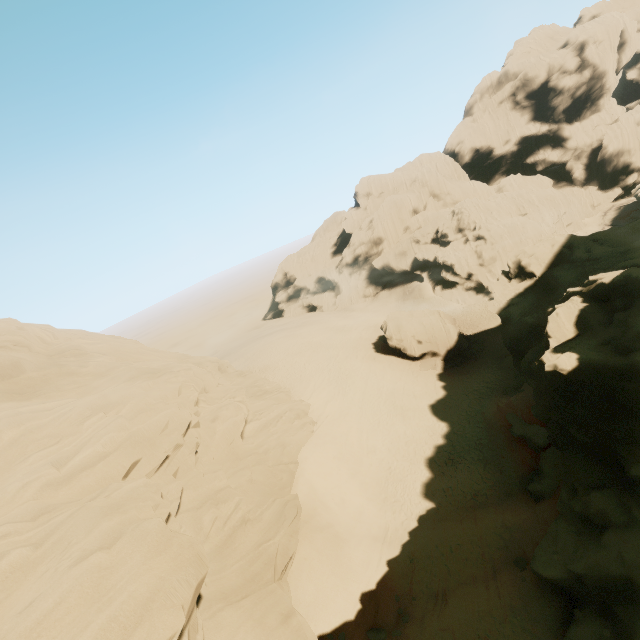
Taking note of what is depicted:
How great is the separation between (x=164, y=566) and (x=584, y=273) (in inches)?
1202

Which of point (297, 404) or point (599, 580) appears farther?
point (297, 404)

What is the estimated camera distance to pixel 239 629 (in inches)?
396

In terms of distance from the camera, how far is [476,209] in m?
58.0

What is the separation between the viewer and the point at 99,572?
7570 mm

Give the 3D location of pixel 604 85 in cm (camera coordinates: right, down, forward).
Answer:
(6462, -5327, 7269)

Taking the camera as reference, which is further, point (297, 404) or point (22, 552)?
point (297, 404)

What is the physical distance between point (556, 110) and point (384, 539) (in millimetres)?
101070

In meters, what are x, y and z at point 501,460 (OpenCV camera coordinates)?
(12.95, 10.02, 22.83)

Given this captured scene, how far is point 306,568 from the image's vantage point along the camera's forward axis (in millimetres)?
15867

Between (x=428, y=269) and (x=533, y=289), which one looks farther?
(x=428, y=269)

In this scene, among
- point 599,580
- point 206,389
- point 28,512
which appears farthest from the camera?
point 206,389

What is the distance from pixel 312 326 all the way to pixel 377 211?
117 feet

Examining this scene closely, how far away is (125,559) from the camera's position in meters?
8.07

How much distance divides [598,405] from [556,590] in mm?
7804

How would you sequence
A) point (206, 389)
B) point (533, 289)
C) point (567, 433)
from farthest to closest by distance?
1. point (533, 289)
2. point (206, 389)
3. point (567, 433)

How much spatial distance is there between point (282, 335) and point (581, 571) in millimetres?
50632

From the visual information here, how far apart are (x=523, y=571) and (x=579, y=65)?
104 m

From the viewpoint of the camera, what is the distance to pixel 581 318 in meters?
16.3

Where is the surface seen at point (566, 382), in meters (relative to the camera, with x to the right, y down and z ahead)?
(11.21, 2.84, 14.55)

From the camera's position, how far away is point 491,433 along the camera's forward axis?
990 inches

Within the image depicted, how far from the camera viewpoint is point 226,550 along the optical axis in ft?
46.1

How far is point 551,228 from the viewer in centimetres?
5809
